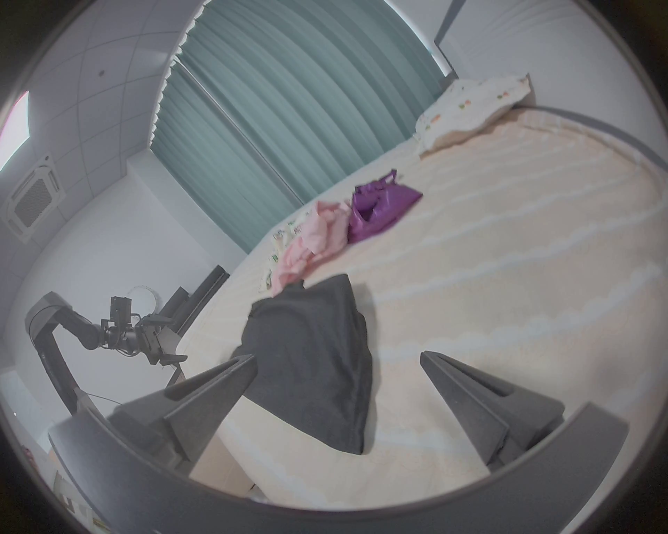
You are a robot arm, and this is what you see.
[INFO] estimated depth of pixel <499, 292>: 12.9 centimeters
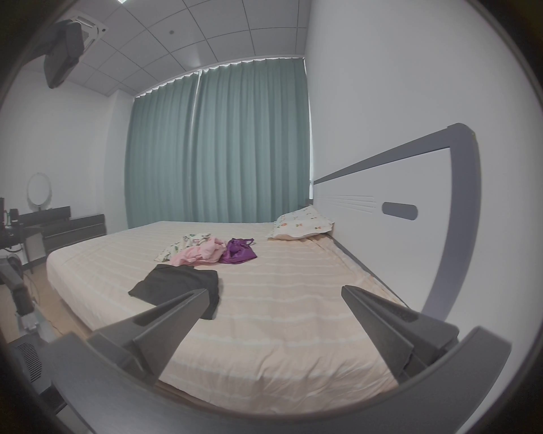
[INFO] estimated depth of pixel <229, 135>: 183.3 centimeters
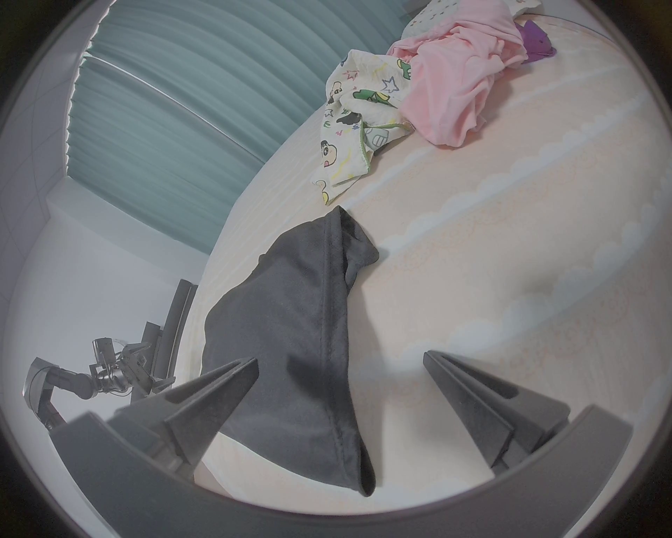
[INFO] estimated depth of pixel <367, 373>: 9.8 centimeters
